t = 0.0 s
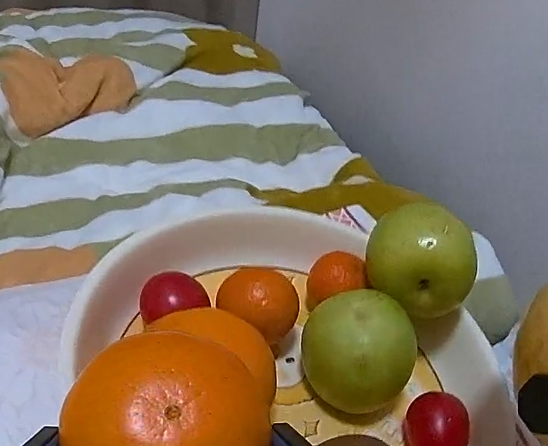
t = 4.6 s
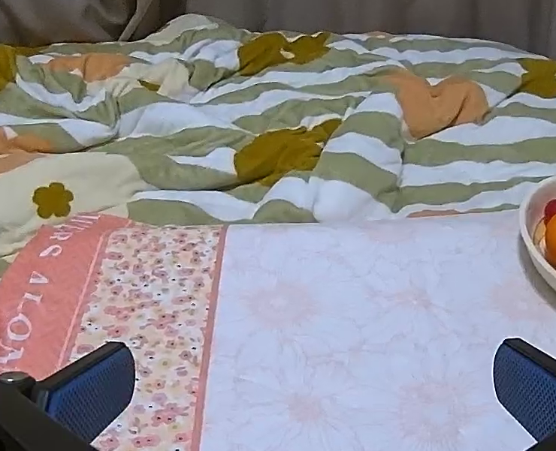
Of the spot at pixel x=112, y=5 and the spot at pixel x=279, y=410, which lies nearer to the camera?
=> the spot at pixel x=279, y=410
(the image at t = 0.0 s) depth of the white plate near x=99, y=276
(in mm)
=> 224 mm
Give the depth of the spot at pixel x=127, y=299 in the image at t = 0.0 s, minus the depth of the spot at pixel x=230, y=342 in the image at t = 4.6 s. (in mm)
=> -171 mm
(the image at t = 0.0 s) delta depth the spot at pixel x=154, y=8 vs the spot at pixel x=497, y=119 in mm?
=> 580 mm
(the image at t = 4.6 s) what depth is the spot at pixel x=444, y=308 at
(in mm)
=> 423 mm
